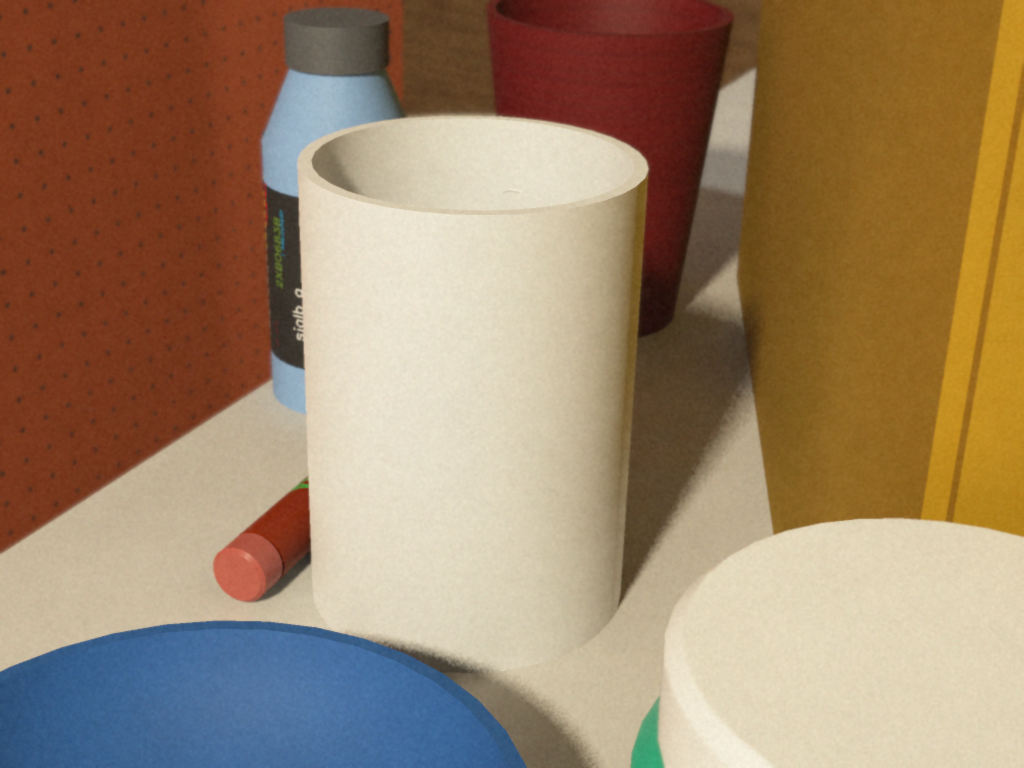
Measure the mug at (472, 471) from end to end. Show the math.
Real size ≈ 13.1 cm
Opposite edges: (472, 116), (472, 672)
Size in the image = 672 - 116 = 556 px
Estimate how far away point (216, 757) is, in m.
0.295
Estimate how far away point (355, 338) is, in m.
0.313
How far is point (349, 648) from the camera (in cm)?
29.6
